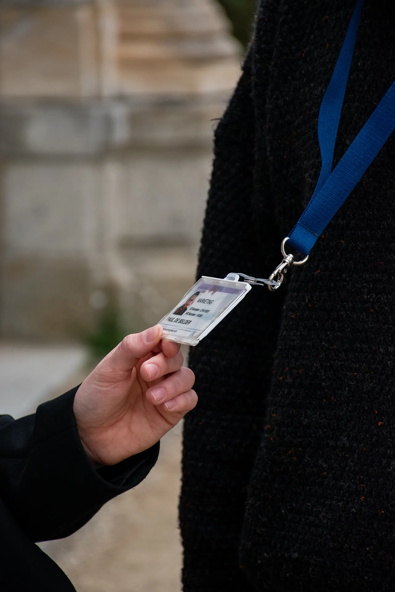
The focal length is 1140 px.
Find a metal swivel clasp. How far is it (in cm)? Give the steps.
Location: (283, 267)
Endpoints: (270, 291), (288, 236)
Apparent size = √((288 − 270)² + (291 − 236)²) = 58 px
Actual size ≈ 4.1 cm
Depth = focal length × actual size ÷ apparent size = 1140 × 4.1 ÷ 58 = 80.6 cm
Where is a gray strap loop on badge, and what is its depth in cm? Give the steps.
Location: (252, 280)
Endpoints: (226, 275), (279, 285)
Apparent size = √((279 − 226)² + (285 − 275)²) = 54 px
Actual size ≈ 3.9 cm
Depth = focal length × actual size ÷ apparent size = 1140 × 3.9 ÷ 54 = 82.3 cm
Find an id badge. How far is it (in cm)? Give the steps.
Location: (202, 310)
Endpoints: (161, 338), (246, 282)
Apparent size = √((246 − 161)² + (338 − 282)²) = 102 px
Actual size ≈ 7.1 cm
Depth = focal length × actual size ÷ apparent size = 1140 × 7.1 ÷ 102 = 79.4 cm
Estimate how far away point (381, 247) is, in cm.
80.7
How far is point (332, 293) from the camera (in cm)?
81.7
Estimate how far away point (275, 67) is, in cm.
86.5
